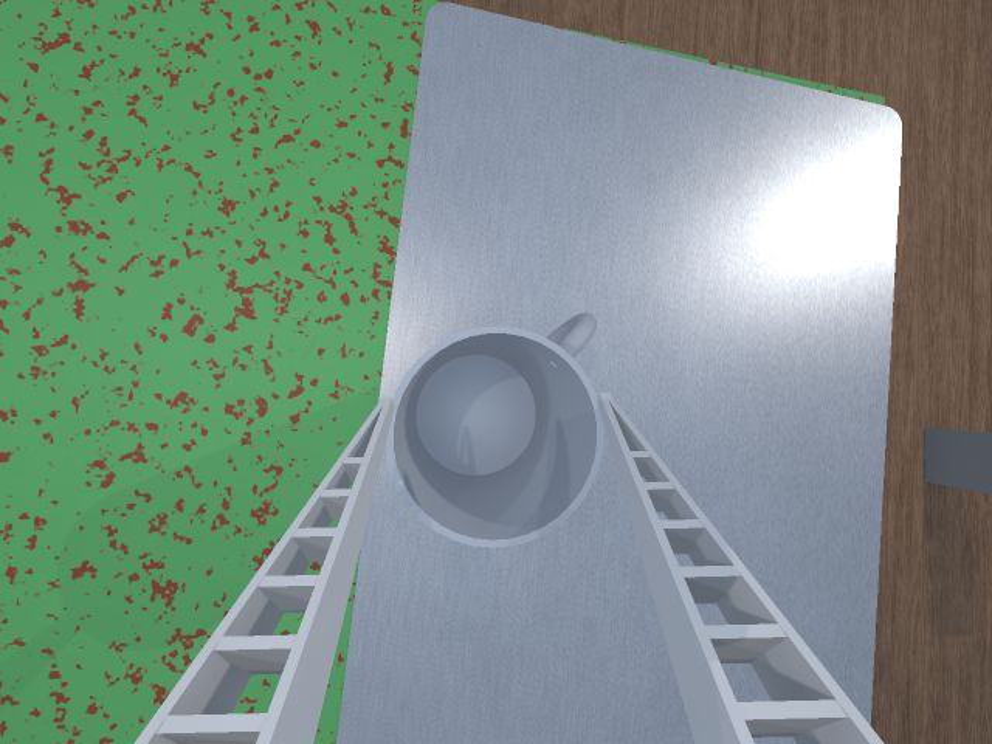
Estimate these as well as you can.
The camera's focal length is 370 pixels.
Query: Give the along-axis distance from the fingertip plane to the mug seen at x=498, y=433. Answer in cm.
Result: 8.1 centimeters
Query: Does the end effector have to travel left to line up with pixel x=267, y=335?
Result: Yes
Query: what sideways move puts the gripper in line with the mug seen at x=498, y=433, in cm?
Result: 0.3 centimeters right
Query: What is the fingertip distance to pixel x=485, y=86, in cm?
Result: 26.1 centimeters
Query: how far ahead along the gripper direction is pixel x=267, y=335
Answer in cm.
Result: 11.5 centimeters
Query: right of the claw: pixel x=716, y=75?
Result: Yes
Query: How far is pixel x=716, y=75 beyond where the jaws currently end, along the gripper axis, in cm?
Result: 28.2 centimeters
